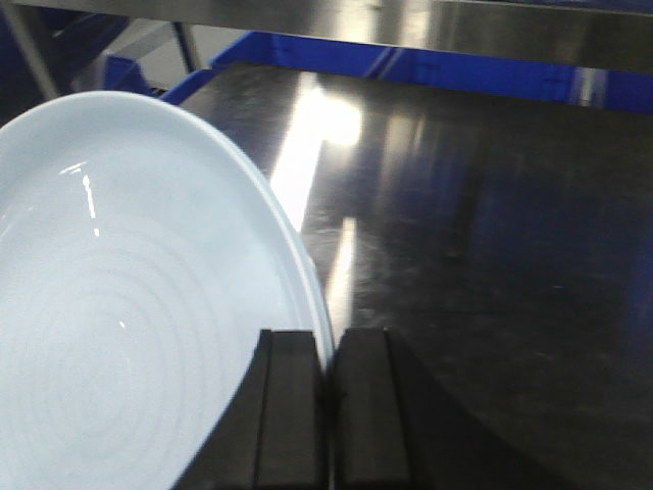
1. Find the distance between pixel (216,252) and the camera. [cm] Answer in JSON.
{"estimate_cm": 15.1}
2. Depth check: is pixel (587,213) in front of pixel (625,398) from the camera's point of view? Answer in JSON.
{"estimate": false}
3. Find the distance between pixel (500,299) and the camera. [cm] Answer in JSON.
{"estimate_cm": 42.0}
